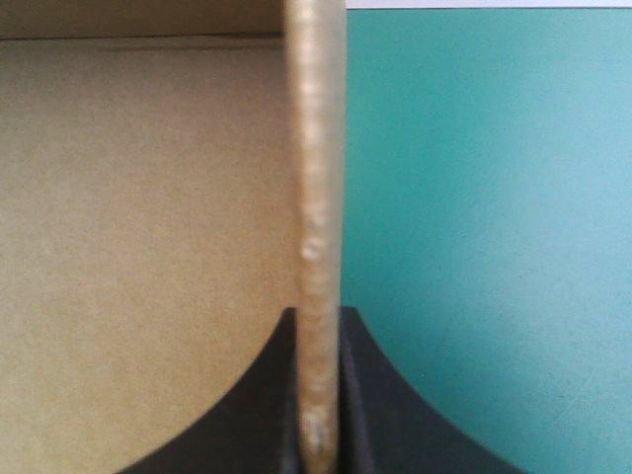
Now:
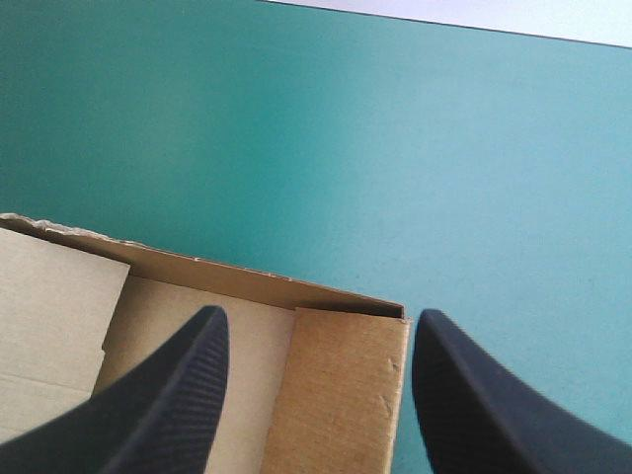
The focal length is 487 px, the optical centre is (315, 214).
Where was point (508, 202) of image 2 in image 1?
[620, 192]
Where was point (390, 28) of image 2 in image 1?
[496, 14]
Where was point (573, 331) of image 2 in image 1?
out of view
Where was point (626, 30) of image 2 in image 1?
out of view
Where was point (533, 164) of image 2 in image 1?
out of view
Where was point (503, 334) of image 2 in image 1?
[600, 341]
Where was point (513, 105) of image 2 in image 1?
out of view
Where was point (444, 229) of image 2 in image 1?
[538, 221]
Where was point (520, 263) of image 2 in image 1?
[631, 261]
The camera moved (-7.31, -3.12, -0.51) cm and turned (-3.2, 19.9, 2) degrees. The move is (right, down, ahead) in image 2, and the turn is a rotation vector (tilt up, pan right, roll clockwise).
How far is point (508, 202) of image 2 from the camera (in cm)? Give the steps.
In image 1: (620, 192)
Lens distortion: small
With the camera's turn undone = (620, 192) rotated by (3.2, -19.9, -2) degrees = (419, 163)
Disparity in x = 419 - 508 = -89 px
Pixels from centre = 419 - 315 = 104 px
Depth = (focal length * move right - pixels from centre * move ahead) / disparity = (487 * (-7.31) - 104 * (-0.51)) / (-89) = (-3559.97 - (-53.04)) / (-89) = -3506.93 / (-89) = 39.4 cm
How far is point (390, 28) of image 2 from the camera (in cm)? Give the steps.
In image 1: (496, 14)
Lens distortion: small
With the camera's turn undone = (496, 14) rotated by (3.2, -19.9, -2) degrees = (314, -8)
Disparity in x = 314 - 390 = -76 px
Pixels from centre = 314 - 315 = -1 px
Depth = (focal length * move right - pixels from centre * move ahead) / disparity = (487 * (-7.31) - (-1) * (-0.51)) / (-76) = (-3559.97 - 0.51) / (-76) = -3560.48 / (-76) = 46.8 cm
